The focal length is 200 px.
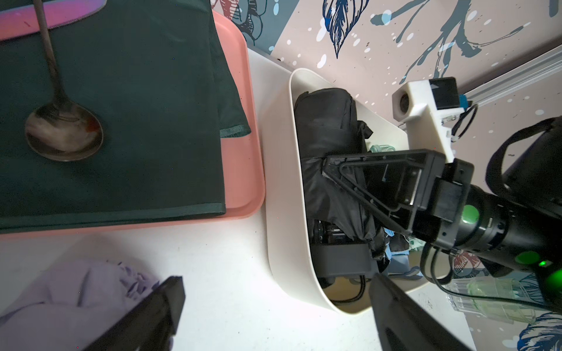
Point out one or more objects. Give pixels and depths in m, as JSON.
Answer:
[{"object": "lilac umbrella", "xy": [76, 300], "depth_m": 0.097}, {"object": "spoon", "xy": [63, 134], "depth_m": 0.135}, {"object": "dark green cloth", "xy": [137, 106], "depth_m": 0.178}, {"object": "black umbrella", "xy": [328, 127], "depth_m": 0.181}]

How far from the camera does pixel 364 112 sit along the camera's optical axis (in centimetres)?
33.8

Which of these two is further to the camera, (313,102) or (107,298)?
(313,102)

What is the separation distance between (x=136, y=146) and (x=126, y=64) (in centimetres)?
7.9

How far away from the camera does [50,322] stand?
0.090 meters

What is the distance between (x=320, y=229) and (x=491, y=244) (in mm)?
149

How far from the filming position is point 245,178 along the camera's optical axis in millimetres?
229

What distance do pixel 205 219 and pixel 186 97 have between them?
120mm

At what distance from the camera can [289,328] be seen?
208mm

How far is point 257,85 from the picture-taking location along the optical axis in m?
0.300

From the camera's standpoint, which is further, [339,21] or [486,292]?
[486,292]

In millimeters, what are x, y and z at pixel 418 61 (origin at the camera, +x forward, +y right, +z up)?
(486, 348, 254)

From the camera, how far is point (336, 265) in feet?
0.486

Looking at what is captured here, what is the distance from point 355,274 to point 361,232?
3.1cm

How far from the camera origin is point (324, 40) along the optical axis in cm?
39.0

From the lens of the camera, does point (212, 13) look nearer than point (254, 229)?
No

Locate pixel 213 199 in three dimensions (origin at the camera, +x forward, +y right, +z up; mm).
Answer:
(186, -60, -25)

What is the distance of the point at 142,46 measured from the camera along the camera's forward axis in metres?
0.199
